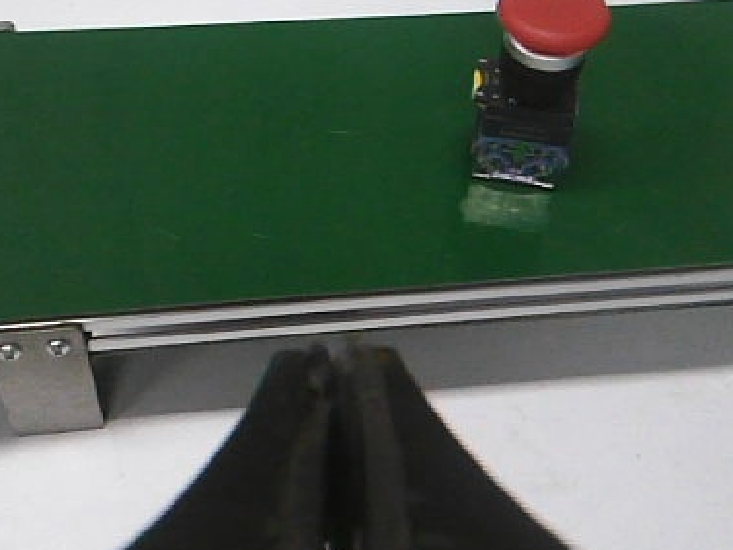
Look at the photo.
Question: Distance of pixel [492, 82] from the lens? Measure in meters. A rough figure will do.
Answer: Estimated at 0.34m.

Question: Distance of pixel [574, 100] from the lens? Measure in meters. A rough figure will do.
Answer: Estimated at 0.34m.

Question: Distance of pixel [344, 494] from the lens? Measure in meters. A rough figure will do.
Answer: Estimated at 0.10m.

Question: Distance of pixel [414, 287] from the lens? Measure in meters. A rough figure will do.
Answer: Estimated at 0.34m.

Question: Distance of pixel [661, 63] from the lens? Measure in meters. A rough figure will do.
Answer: Estimated at 0.42m.

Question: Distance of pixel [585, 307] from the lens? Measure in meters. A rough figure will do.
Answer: Estimated at 0.36m.

